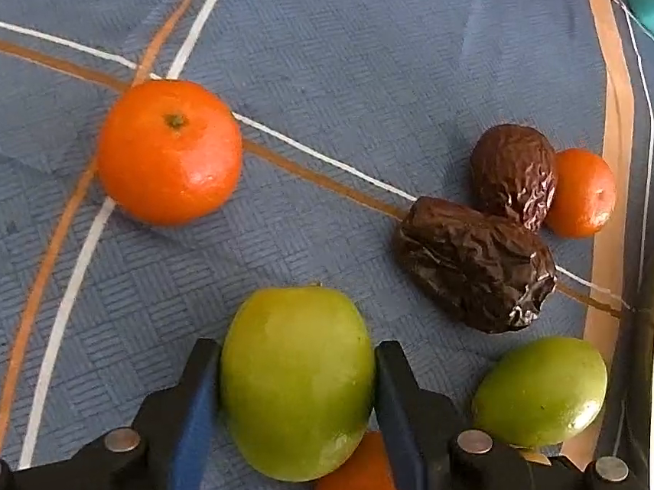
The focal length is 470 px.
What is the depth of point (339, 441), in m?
0.10
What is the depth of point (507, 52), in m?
0.19
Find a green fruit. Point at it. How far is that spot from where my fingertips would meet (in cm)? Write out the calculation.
Where the fingertips would meet: at (290, 349), depth ≈ 13.1 cm
Green fruit: at (298, 350), depth ≈ 10.0 cm
Ahead = object depth − fingertip depth = 10.0 − 13.1 = -3.1 cm
Right of the fingertips ≈ 0.2 cm
Down from the fingertips ≈ -0.8 cm
Distance = √(ahead² + right² + down²) = √((-3.1)² + 0.2² + (-0.8)²) = 3.2 cm
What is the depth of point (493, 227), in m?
0.13
